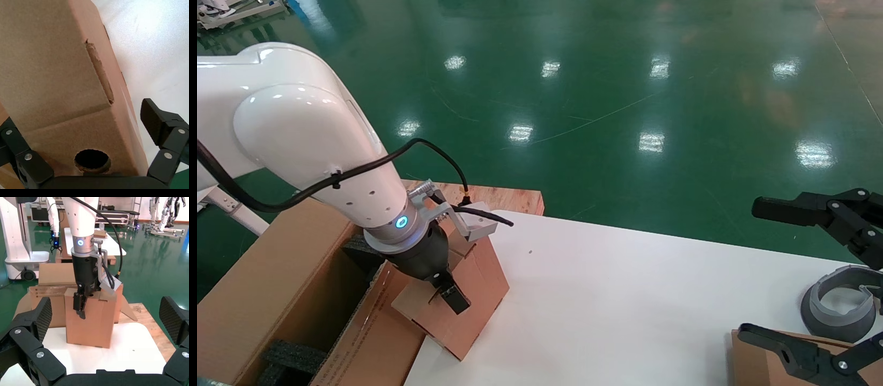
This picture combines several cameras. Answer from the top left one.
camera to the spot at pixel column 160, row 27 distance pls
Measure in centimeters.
25.7 cm
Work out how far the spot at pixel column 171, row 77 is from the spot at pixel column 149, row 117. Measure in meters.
0.175 m
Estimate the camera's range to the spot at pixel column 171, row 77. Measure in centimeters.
29.5 cm
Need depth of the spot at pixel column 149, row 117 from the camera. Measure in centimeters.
14.8 cm
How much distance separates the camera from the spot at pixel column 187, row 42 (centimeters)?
26.7 cm
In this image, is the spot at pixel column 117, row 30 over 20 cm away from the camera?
yes
